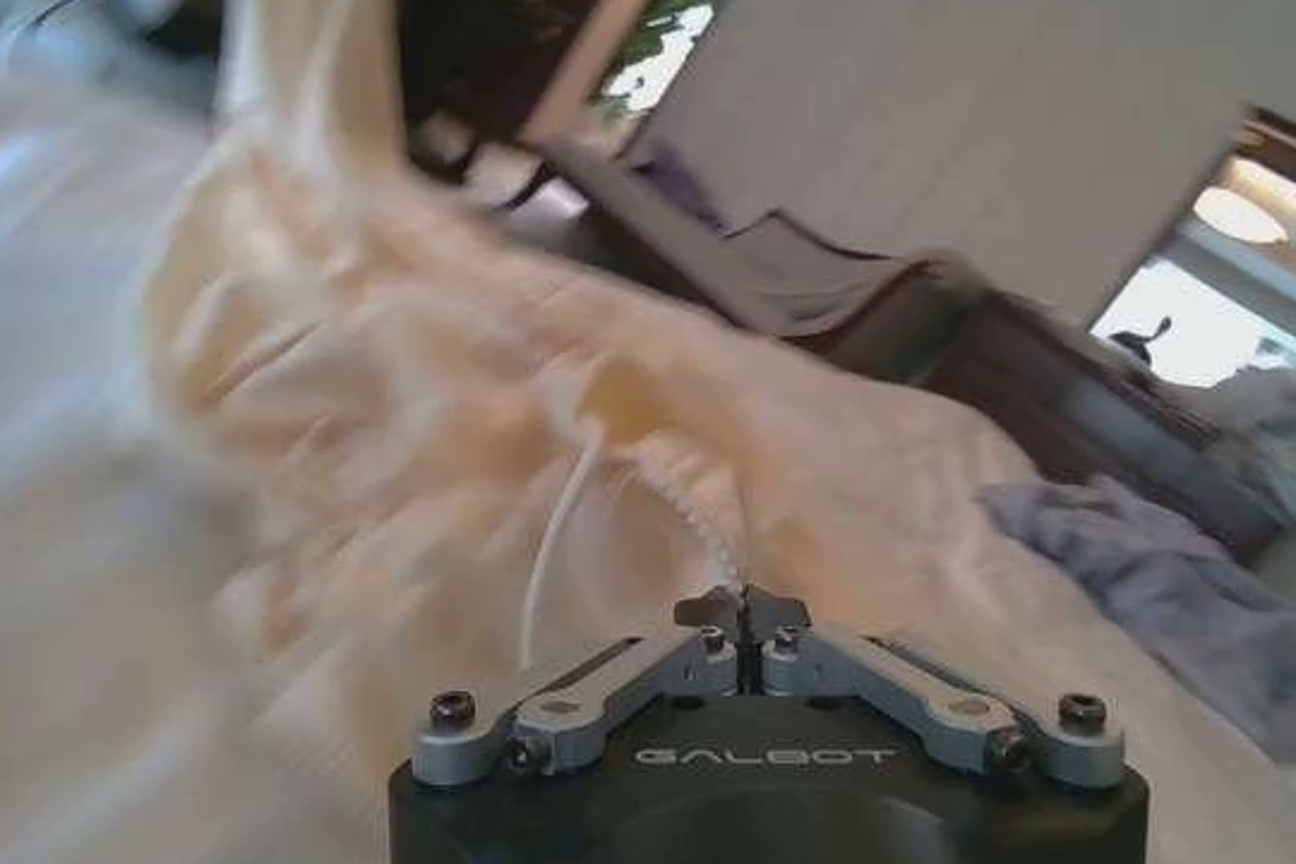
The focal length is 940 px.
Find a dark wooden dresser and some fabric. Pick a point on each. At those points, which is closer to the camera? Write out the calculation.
Dark wooden dresser: at (1074, 414), depth ≈ 301.8 cm
Fabric: at (1165, 582), depth ≈ 102.4 cm
Depths: 102.4 < 301.8
Closer: fabric
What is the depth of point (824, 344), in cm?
322.3
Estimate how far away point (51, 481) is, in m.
0.273
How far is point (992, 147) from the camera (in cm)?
376.5
